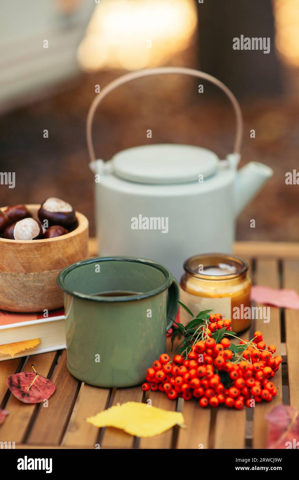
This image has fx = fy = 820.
[INFO] sensor-to-chestnut seen at [24, 230] distance: 69.8 cm.
[INFO] depth diff the teapot lid seen at [165, 163] - the green enamel mug seen at [116, 318]: 18.0 cm.
[INFO] measured depth of point [227, 369]: 63.5 cm.
[INFO] lens-to-glass candle jar seen at [218, 287] distance: 71.4 cm.
[INFO] point [106, 239] z distance from camera: 81.1 cm.
[INFO] the mint green teapot seen at [170, 192] depth from viewpoint: 77.0 cm.
[INFO] point [206, 167] distance from viewpoint: 80.1 cm.
